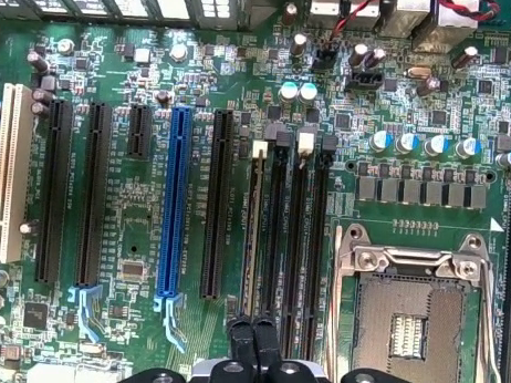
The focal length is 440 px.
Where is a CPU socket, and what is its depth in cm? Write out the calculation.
Pixel: (406, 317)
Edges: (334, 311), (492, 322)
Apparent span = √((492 − 334)² + (322 − 311)²) = 158 px
True span ≈ 7.2 cm
Distance from the camera = focal length × true span ÷ apparent span = 440 × 7.2 ÷ 158 = 20.1 cm
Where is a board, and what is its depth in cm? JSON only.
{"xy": [129, 217], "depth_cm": 21.6}
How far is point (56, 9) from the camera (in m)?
0.21
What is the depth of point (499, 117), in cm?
20.7
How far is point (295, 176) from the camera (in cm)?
20.7
